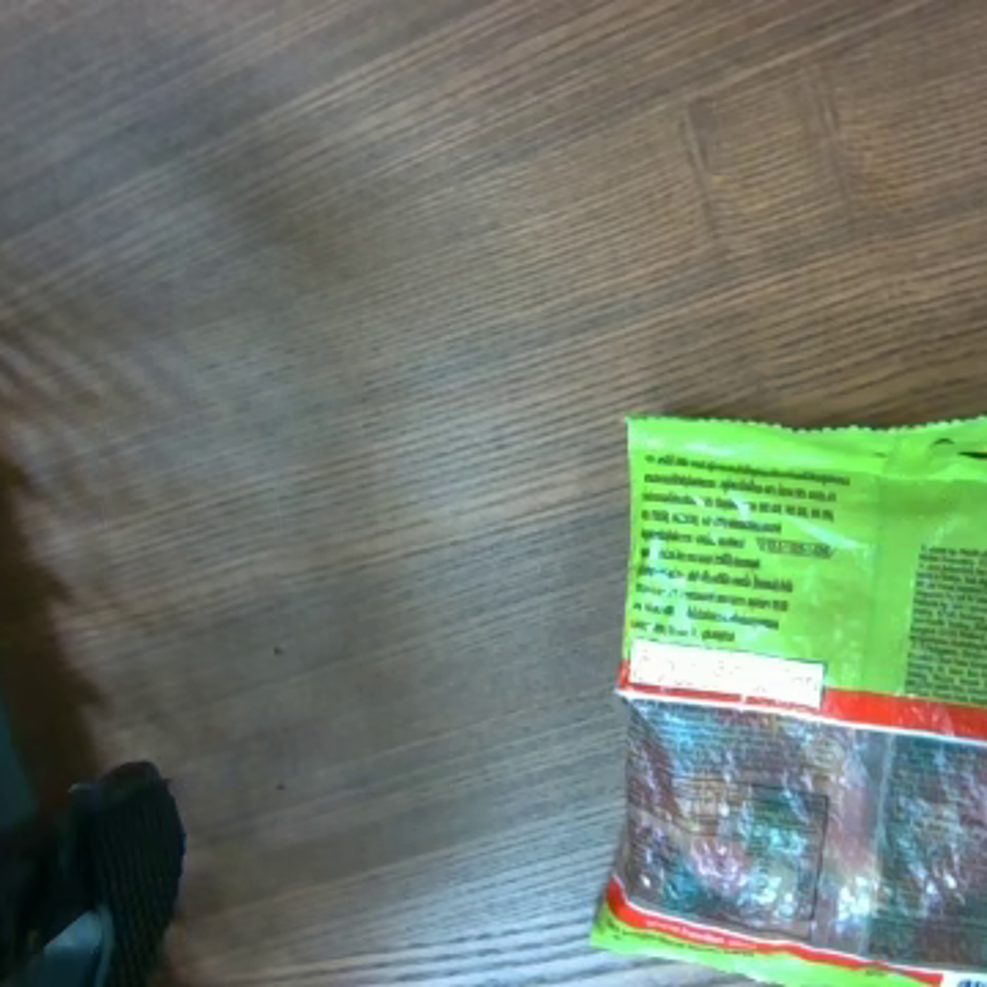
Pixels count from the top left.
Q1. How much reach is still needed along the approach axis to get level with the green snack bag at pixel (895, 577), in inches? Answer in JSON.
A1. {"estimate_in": 4.7}

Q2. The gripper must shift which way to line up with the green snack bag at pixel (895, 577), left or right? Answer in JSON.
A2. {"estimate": "right"}

